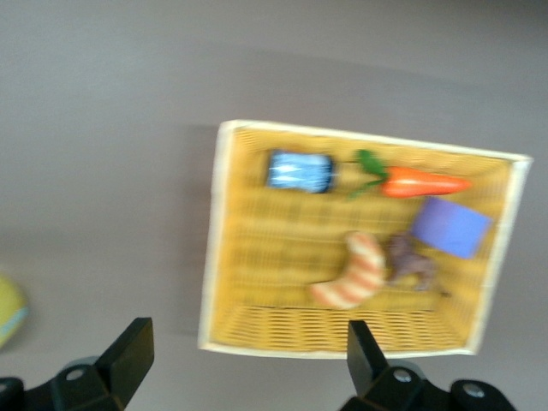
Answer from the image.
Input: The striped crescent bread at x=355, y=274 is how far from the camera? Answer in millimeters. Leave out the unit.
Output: 456
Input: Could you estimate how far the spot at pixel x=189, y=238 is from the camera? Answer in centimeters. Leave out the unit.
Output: 43.4
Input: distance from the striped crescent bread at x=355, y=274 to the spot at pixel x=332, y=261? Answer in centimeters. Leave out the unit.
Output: 3.7
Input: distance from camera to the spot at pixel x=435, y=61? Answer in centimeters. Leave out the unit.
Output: 44.2
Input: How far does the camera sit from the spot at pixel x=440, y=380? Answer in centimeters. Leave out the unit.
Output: 57.0
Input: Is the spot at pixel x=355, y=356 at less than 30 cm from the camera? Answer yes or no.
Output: Yes.
